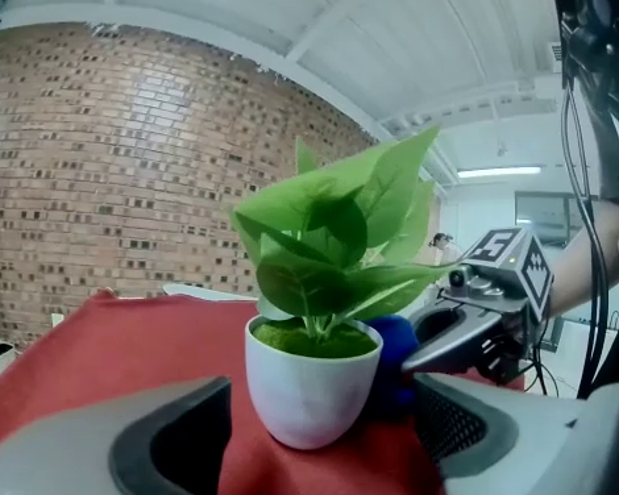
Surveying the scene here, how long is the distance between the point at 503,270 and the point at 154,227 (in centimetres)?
161.5

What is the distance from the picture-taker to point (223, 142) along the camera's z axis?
1.443 meters

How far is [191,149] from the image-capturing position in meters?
1.313

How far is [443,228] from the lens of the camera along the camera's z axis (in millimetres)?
3768

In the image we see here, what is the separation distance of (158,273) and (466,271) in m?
1.580

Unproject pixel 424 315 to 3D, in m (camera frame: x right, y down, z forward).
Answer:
(0.132, 0.075, 0.198)

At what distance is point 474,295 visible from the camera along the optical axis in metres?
0.171

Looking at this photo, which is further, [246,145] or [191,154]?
[246,145]

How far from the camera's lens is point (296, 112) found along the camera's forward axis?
5.957 ft

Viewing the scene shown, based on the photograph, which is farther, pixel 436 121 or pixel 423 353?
pixel 436 121

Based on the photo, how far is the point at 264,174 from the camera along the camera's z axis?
64.68 inches

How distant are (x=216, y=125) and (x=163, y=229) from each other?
0.872 metres

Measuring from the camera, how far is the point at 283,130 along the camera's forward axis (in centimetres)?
173.9

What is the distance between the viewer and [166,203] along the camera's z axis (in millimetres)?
1231

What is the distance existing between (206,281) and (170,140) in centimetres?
104.8

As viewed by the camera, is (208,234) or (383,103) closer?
(208,234)

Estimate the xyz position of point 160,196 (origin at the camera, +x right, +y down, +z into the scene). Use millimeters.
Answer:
(-1008, -369, 1206)
